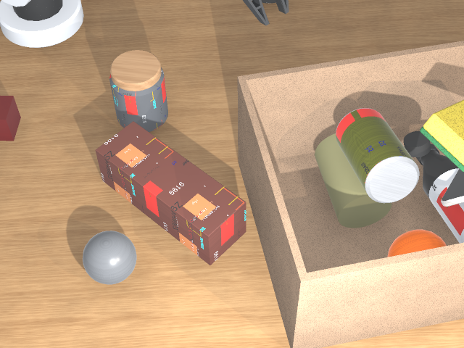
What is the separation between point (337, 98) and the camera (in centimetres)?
99.0

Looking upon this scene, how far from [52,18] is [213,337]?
2.002ft

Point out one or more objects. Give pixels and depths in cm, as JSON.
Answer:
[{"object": "box", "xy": [172, 192], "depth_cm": 94.5}, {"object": "can", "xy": [377, 156], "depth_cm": 85.7}]

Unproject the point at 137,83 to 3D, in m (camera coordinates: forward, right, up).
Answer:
(1.019, -0.130, 0.125)

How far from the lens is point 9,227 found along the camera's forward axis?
998mm

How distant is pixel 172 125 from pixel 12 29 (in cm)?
32.0

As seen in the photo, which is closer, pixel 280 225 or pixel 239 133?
pixel 280 225

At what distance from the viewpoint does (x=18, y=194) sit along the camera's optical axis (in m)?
1.032

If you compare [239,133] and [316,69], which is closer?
[316,69]

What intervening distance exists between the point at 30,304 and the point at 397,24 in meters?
0.742

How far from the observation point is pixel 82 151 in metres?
1.079

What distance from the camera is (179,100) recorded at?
1.140 m

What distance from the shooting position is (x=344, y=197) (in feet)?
3.102

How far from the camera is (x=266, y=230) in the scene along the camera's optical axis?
2.993 ft

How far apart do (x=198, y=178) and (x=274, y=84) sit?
0.508 ft

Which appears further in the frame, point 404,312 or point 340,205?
point 340,205

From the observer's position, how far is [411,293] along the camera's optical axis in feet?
2.698

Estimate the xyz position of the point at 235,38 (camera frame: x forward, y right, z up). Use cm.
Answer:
(122.6, 0.7, 22.4)
